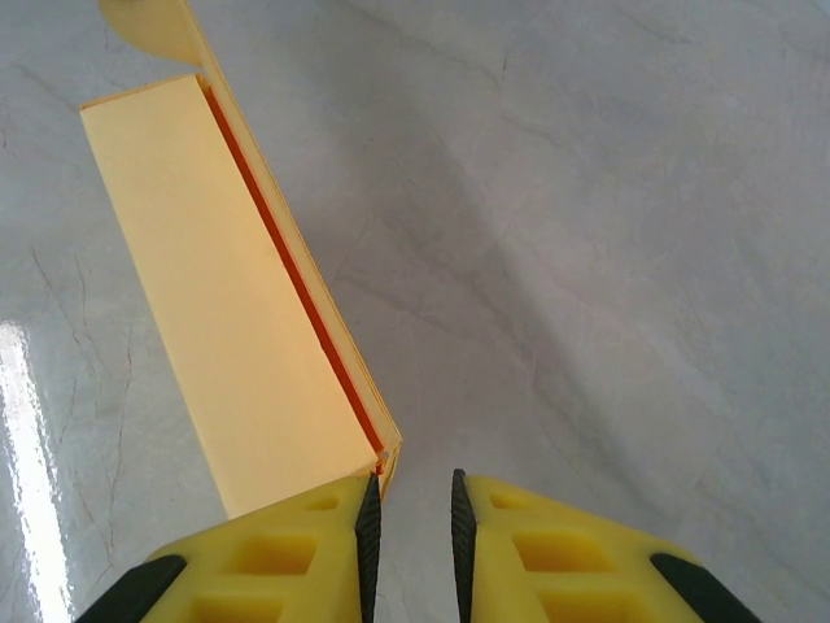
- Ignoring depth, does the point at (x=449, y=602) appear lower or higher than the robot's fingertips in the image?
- Lower
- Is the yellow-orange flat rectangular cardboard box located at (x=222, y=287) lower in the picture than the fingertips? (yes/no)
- No
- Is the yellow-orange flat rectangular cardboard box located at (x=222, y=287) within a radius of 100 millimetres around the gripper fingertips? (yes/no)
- Yes
